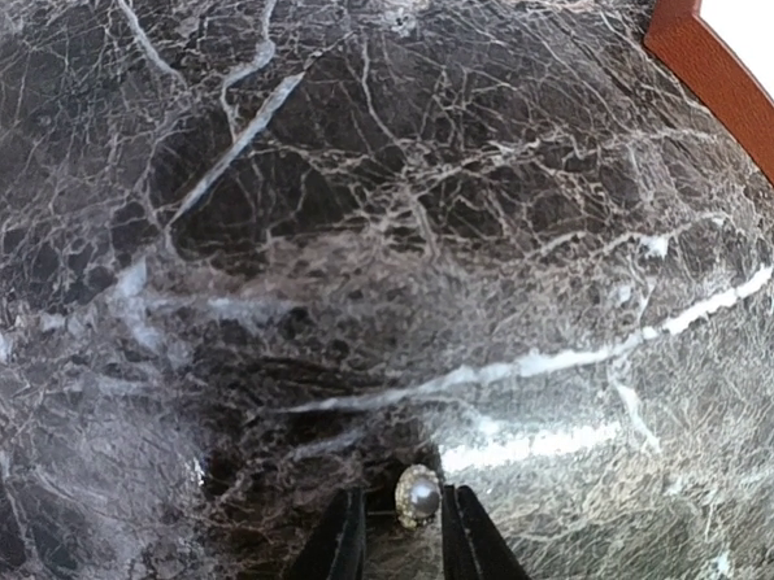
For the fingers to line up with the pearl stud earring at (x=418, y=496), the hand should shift 0.3 centimeters to the right.
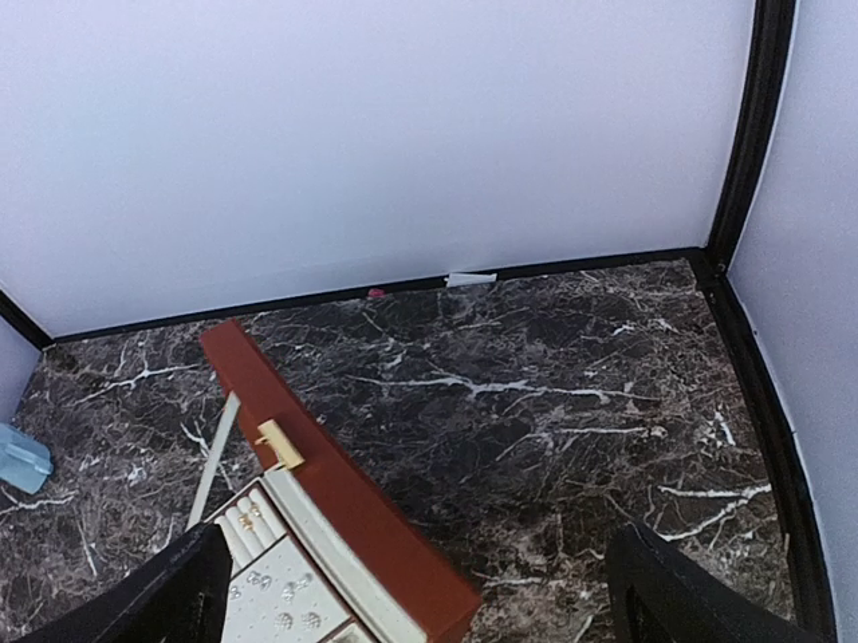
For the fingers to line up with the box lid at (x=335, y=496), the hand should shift 3.8 centimeters to the left.
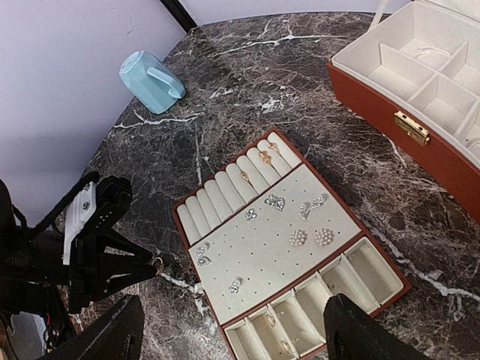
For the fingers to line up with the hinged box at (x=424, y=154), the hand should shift 16.9 centimeters to the right.
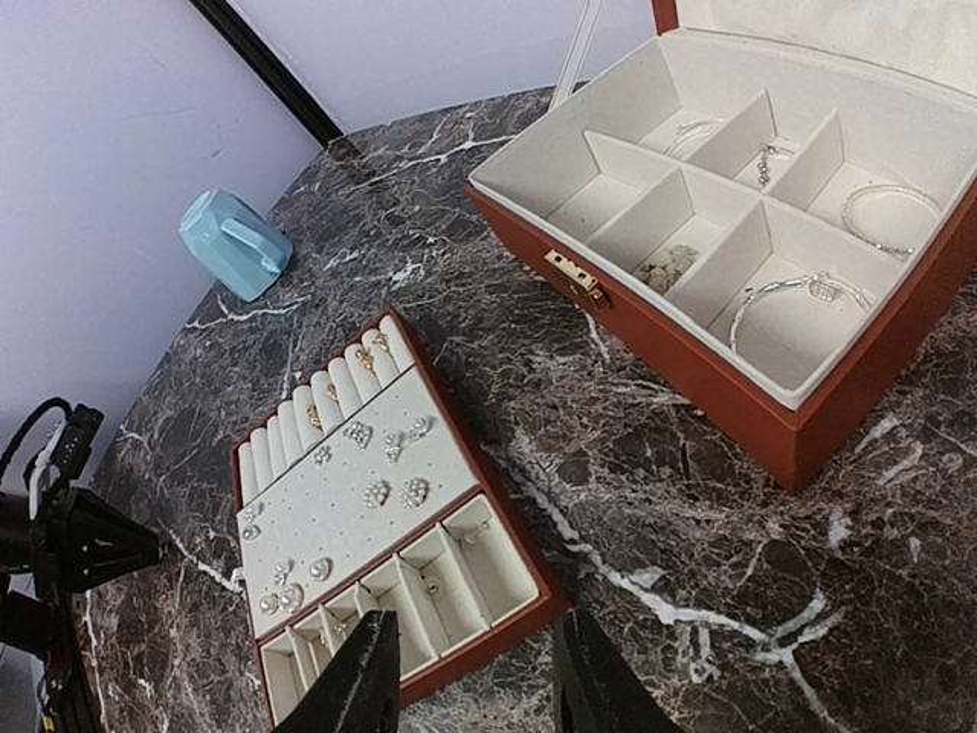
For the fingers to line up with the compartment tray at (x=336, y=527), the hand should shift 6.9 centimeters to the left.
